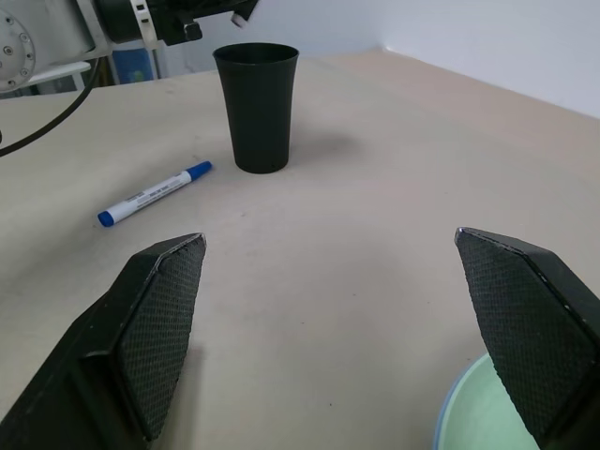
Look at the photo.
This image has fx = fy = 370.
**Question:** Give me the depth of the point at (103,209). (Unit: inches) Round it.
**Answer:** 14 inches

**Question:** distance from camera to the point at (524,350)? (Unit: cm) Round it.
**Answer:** 7 centimeters

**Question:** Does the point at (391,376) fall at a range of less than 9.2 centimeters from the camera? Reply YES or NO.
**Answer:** NO

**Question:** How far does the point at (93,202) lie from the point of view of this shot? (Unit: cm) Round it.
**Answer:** 36 centimeters

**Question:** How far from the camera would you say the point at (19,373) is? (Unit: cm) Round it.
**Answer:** 22 centimeters

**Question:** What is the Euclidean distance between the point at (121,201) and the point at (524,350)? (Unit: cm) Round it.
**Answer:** 36 centimeters

